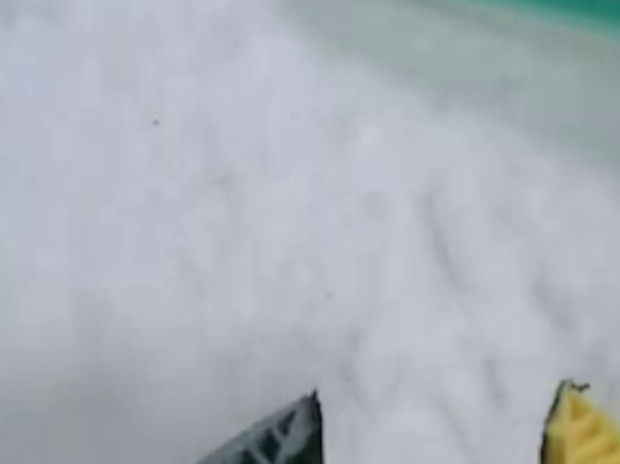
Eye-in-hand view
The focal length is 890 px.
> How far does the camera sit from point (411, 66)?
~0.195m
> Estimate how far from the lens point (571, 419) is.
~0.116m
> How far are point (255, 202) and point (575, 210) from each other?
~0.067m
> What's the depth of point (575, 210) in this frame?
~0.181m
